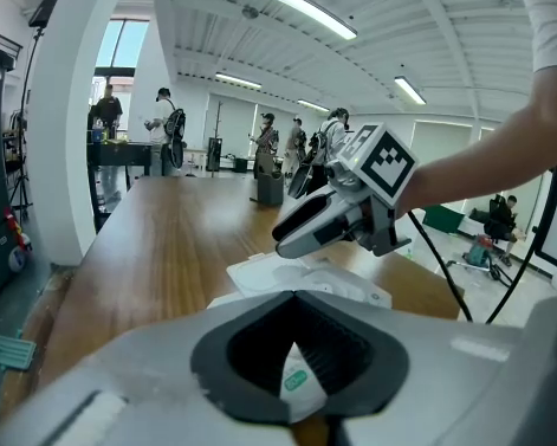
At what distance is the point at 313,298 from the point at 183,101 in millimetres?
5973

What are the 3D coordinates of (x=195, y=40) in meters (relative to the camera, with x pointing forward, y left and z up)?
(2.196, 1.649, 3.376)

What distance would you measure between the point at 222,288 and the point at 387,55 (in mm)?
3530

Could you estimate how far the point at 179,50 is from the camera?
2.43 meters

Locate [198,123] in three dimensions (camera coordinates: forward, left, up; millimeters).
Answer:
(4511, 2407, 2852)

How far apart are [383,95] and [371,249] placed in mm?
4360

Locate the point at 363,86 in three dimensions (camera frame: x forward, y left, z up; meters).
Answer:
(3.036, -1.899, 2.996)

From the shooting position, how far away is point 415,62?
1650mm

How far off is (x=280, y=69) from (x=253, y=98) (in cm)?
171.0

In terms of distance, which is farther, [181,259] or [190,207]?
[190,207]

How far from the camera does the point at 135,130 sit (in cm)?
400.6

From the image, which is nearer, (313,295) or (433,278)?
(313,295)

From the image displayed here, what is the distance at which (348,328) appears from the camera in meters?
0.07

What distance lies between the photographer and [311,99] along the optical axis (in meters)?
4.33

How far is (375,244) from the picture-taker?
21.6 centimetres

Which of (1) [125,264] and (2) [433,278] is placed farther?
(2) [433,278]

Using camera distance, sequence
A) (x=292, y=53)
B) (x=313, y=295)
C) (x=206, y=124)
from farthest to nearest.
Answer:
(x=206, y=124)
(x=292, y=53)
(x=313, y=295)

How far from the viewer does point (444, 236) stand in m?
2.81

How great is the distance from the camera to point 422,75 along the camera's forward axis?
6.172 feet

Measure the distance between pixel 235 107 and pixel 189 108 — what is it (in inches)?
53.81

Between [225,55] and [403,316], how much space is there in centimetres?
453.0

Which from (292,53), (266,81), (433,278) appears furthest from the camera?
(266,81)

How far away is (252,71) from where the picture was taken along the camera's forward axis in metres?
3.27
